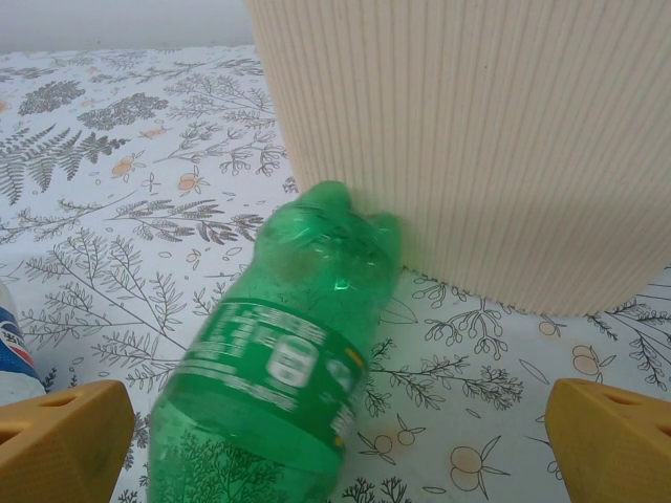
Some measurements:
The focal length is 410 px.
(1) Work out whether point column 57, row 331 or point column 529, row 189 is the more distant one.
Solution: point column 57, row 331
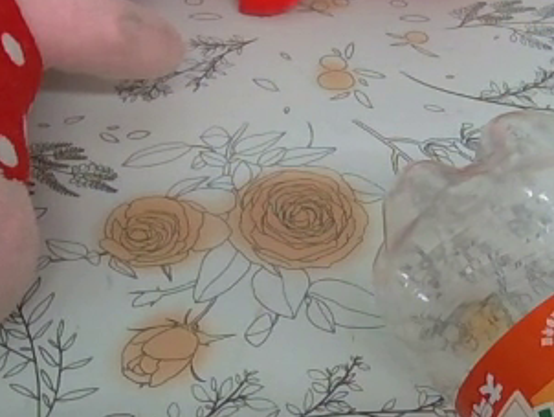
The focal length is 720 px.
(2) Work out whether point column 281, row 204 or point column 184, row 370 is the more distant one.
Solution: point column 281, row 204
